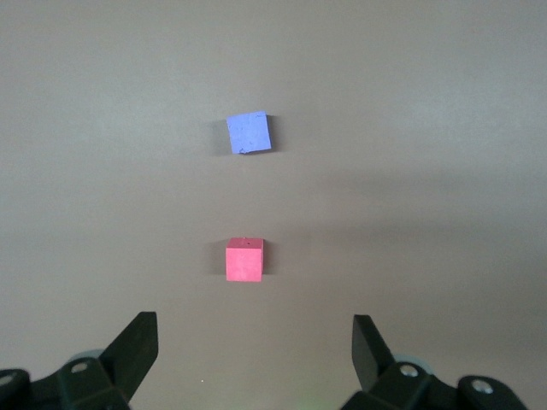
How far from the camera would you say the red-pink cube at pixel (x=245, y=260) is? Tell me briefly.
Approximately 560 millimetres.
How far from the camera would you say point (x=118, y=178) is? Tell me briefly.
Approximately 593 millimetres.
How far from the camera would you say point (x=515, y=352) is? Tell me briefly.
Approximately 648 millimetres.
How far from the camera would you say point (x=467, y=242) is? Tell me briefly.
Approximately 608 millimetres.
